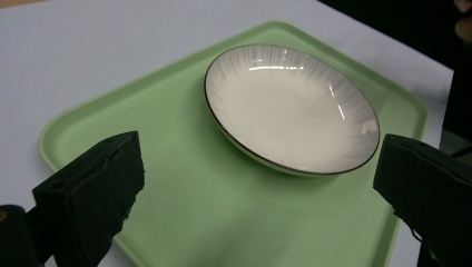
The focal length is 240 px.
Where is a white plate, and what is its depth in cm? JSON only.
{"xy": [294, 114], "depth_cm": 27.3}
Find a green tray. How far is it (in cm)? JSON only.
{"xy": [225, 213], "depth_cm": 18.7}
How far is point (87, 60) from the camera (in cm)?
26.3
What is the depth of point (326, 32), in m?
0.437
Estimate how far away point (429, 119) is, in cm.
33.0
